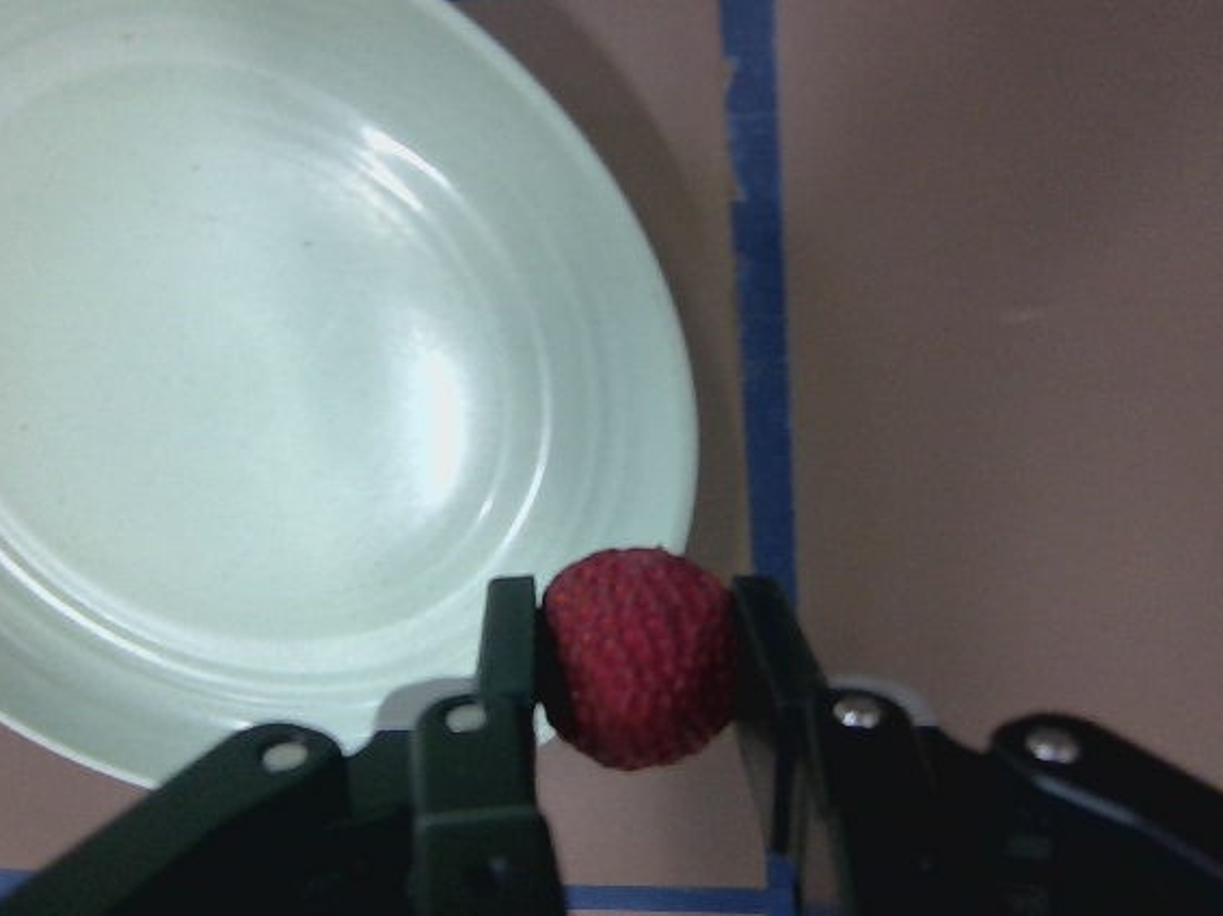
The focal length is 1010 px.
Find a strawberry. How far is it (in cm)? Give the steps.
Position in the image: (640, 623)
Endpoints: (639, 549), (639, 768)
Size in pixels = 768 - 549 = 219 px
Real size ≈ 3.1 cm
Depth = focal length * real size / size in pixels = 1010 * 3.1 / 219 = 14.3 cm
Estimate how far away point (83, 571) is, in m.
0.242
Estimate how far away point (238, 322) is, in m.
0.214
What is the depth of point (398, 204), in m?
0.198
